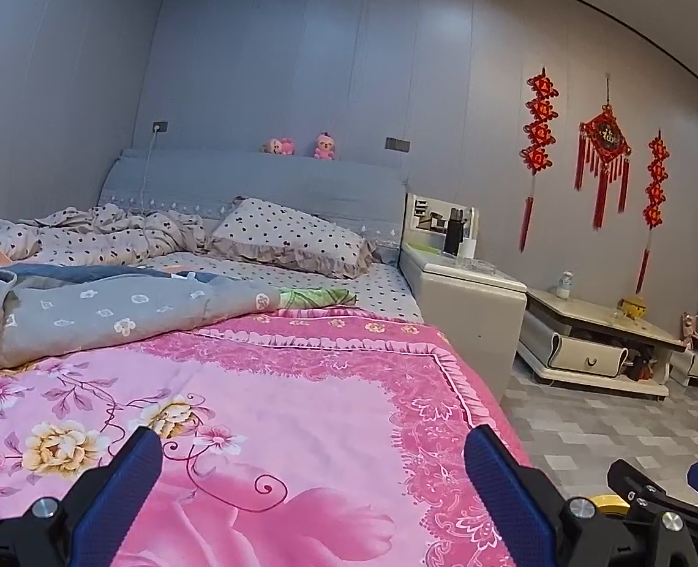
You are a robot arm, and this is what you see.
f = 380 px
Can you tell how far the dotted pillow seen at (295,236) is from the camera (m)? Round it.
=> About 1.82 m from the camera.
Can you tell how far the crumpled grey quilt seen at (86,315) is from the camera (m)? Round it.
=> About 0.62 m from the camera.
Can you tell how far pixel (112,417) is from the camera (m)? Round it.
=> About 0.38 m from the camera.
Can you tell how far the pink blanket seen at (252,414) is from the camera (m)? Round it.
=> About 0.47 m from the camera.
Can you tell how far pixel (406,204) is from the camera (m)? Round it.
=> About 2.25 m from the camera.
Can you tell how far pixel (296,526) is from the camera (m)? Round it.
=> About 0.28 m from the camera.
